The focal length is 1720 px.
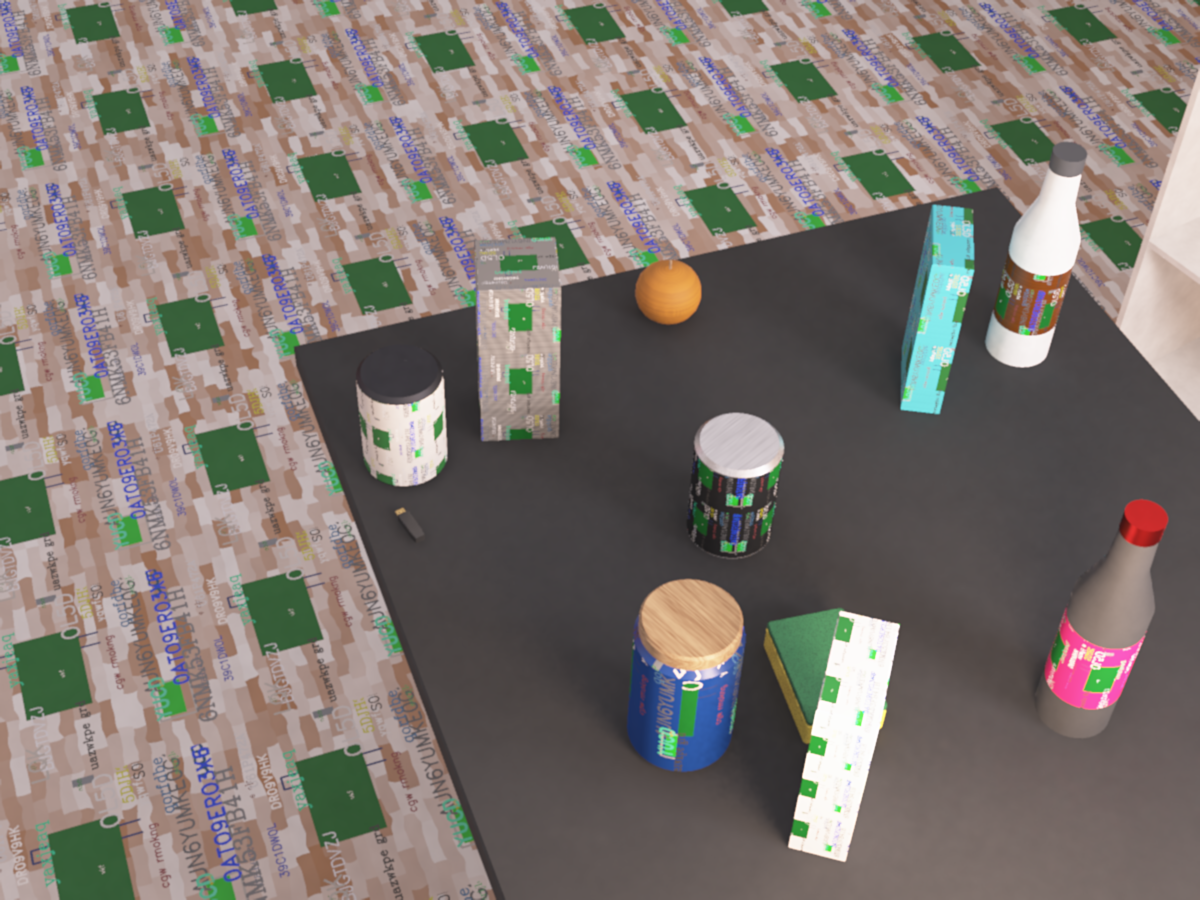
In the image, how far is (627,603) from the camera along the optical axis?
1.439 metres

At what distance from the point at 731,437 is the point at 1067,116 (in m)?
1.837

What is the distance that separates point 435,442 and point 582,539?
6.05 inches

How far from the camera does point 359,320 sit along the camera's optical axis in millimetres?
2595

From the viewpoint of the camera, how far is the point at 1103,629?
1.262 m

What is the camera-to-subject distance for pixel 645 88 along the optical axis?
9.968 feet

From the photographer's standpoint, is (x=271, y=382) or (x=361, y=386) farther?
(x=271, y=382)

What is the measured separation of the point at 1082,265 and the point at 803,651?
155.9 cm

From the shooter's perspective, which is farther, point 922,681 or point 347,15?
point 347,15

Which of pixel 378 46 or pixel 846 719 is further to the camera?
pixel 378 46

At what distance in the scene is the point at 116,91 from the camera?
2.986 meters

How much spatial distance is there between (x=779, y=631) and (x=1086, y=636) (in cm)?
24.2

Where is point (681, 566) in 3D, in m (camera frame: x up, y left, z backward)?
(-0.099, -0.070, -1.468)

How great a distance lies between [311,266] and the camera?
2.678 m

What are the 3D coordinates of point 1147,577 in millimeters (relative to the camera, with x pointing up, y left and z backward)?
(-92, -396, -1245)

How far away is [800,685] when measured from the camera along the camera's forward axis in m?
1.347

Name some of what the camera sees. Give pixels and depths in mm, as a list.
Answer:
- box (843, 734): 1166 mm

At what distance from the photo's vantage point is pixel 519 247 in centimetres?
147.5
